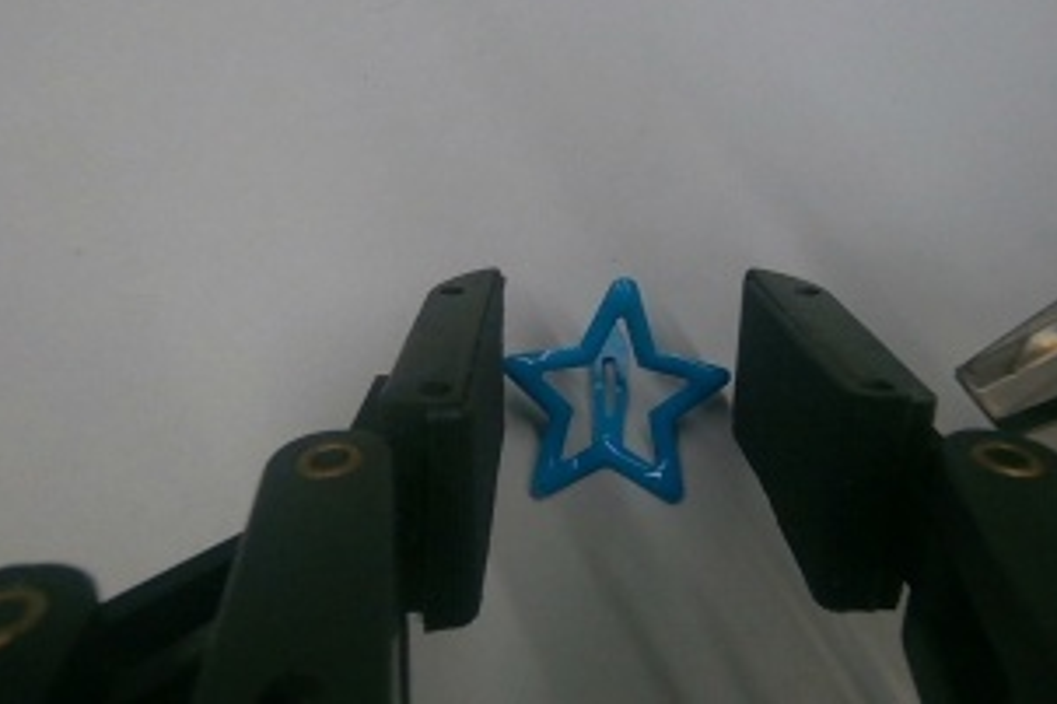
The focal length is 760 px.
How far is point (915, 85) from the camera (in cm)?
13.6
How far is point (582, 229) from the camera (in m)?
0.12
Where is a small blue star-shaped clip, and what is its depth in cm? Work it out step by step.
Position in the image: (600, 355)
Endpoints: (570, 348), (676, 500)
Apparent size = sqrt((676 - 570)^2 + (500 - 348)^2) = 185 px
Physical size: about 2.6 cm
Depth = focal length * physical size / apparent size = 760 * 2.6 / 185 = 10.7 cm
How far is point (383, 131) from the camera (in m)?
0.13
